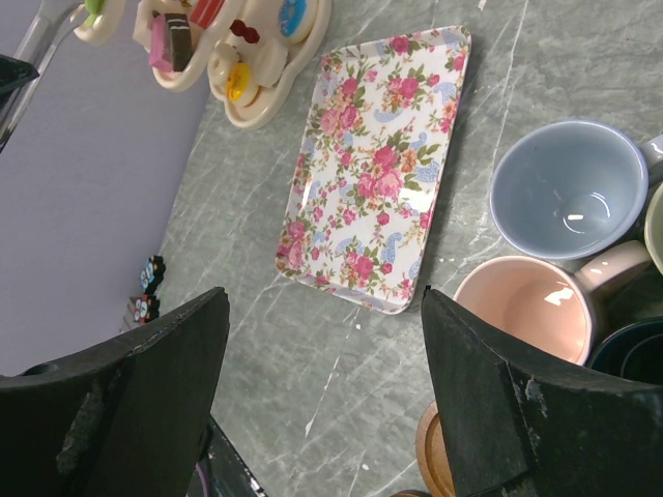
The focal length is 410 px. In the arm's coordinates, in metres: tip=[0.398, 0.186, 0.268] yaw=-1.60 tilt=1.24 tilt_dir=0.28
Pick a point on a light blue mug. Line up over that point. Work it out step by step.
Light blue mug: pixel (570, 186)
Going straight down, the gripper lands at: (536, 324)
Gap right in the image ≈ 0.044 m
Gap up in the image ≈ 0.095 m
Image right, in the arm's axes = (cos(yaw), sin(yaw)) = (cos(-1.60), sin(-1.60)) = (-0.029, -1.000)
Image up, in the arm's axes = (-sin(yaw), cos(yaw)) = (1.000, -0.029)
Move = gap right * image right + gap up * image up = 0.044 * (-0.029, -1.000) + 0.095 * (1.000, -0.029) = (0.094, -0.047) m
Target = tip + move = (0.398, 0.186) + (0.094, -0.047) = (0.492, 0.139) m
Distance to move = sqrt(0.094^2 + (-0.047)^2) = 0.105 m
Lined up to begin with (within 0.02 m)? 0.105 >= 0.02, so no
